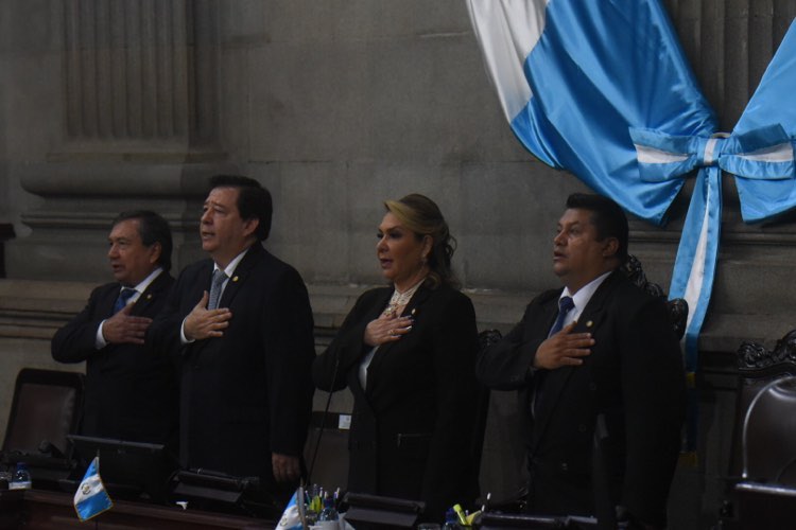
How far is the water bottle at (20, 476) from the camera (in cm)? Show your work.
Endpoints: (20, 462), (20, 490)
Physical size ≈ 9.7 cm
Size in the image = 490 − 462 = 28 px
Focal length ≈ 2630 px
Depth = focal length × physical size / size in the image = 2630 × 9.7 / 28 = 911.1 cm
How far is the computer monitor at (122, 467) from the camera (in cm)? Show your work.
Endpoints: (71, 456), (176, 468)
Physical size ≈ 34.6 cm
Size in the image = √((176 − 71)² + (468 − 456)²) = 106 px
Depth = focal length × physical size / size in the image = 2630 × 34.6 / 106 = 858.5 cm
